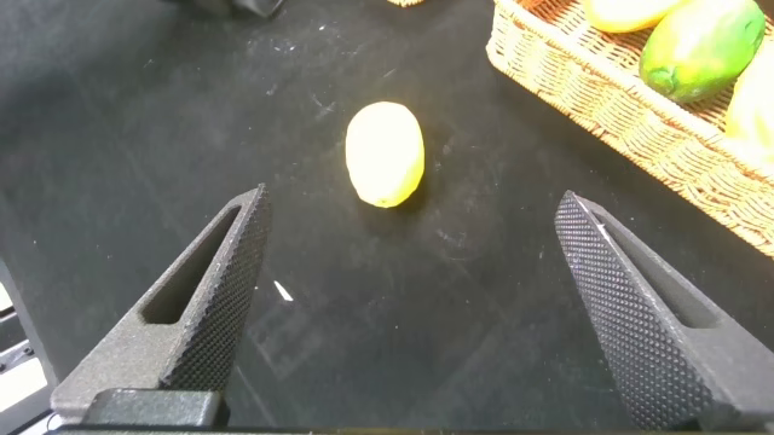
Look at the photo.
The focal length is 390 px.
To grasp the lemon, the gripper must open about 2.4 inches.
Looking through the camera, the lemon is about 11.4 inches away.
